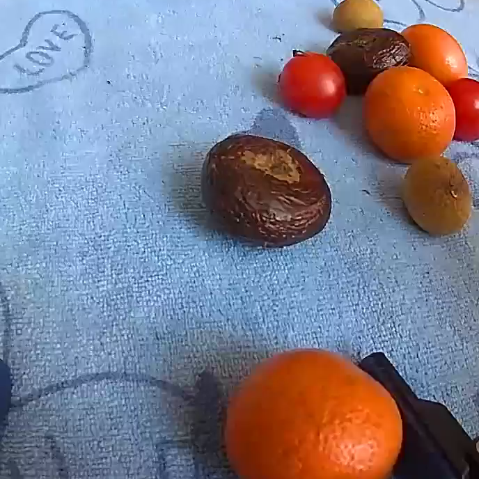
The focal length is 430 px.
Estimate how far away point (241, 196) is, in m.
0.117
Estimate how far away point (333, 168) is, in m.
0.152
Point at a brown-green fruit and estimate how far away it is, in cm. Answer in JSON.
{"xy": [436, 191], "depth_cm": 12.3}
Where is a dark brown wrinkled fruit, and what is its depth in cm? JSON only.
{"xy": [267, 194], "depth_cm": 11.7}
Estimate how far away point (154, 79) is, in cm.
18.4
